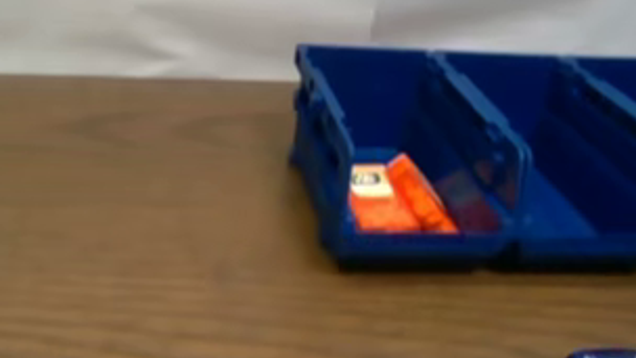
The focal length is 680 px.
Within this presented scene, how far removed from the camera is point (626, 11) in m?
0.699

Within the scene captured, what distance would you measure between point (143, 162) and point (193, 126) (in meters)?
0.073

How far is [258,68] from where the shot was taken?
2.092 ft

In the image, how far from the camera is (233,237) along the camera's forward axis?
423 millimetres

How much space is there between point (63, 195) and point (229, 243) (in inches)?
4.67

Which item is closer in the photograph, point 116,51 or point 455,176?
point 455,176

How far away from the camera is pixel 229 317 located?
360 mm

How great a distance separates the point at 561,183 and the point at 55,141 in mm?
370

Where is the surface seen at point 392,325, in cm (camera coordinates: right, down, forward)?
(3.8, 7.9, 37.8)

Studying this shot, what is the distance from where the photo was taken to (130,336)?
336 mm

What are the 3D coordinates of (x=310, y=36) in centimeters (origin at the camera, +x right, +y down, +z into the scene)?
(-0.9, -13.0, 63.3)

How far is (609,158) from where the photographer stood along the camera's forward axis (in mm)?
475

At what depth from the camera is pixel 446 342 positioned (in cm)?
37.4

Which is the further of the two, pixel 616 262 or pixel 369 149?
pixel 369 149

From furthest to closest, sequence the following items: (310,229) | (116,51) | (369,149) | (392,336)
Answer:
(116,51)
(369,149)
(310,229)
(392,336)

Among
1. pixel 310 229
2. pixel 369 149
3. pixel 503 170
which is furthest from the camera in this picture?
pixel 369 149

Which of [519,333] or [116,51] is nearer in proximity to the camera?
[519,333]

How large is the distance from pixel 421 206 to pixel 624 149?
0.134 m

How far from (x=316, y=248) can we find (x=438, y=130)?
12.1 cm

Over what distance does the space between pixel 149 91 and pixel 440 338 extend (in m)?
0.342

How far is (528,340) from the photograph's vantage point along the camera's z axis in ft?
1.265

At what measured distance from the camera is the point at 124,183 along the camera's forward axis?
45.6cm

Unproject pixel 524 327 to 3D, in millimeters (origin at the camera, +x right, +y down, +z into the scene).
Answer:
(109, 81, 394)
